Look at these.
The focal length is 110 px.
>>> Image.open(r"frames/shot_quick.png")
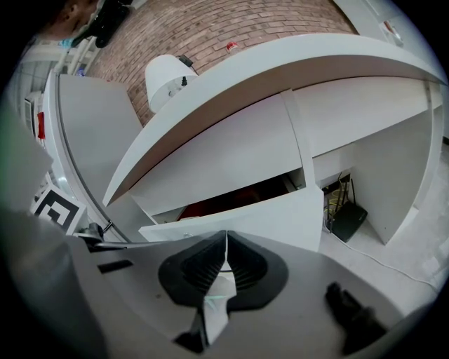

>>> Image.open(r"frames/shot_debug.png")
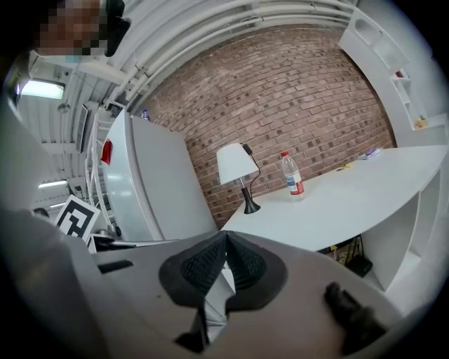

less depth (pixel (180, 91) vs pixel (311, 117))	pixel (311, 117)
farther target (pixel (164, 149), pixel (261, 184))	pixel (261, 184)
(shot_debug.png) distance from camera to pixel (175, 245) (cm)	6.8
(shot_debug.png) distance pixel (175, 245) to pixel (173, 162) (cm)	73.2
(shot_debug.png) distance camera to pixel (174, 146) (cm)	76.0
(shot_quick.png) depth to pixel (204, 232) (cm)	12.1
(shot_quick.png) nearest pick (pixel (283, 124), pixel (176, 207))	pixel (283, 124)
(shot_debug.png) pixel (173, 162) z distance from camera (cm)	69.8
